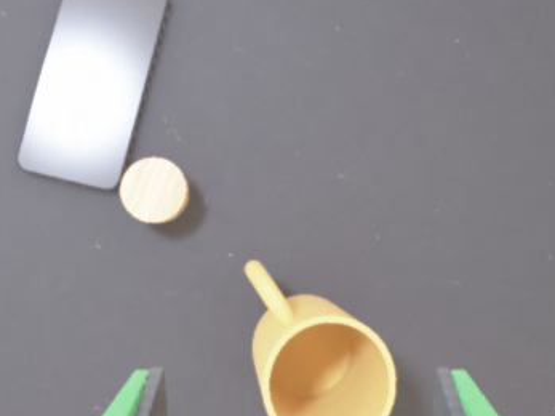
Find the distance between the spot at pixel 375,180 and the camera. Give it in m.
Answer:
0.454 meters
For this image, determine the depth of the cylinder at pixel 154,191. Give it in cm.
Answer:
40.3 centimeters
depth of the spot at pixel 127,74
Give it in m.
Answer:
0.434 meters
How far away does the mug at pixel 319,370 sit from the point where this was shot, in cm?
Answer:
44.3 centimeters
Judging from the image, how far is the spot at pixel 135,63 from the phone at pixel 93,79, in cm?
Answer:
2.9 centimeters
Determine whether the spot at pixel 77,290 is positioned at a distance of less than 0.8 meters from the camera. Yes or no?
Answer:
Yes
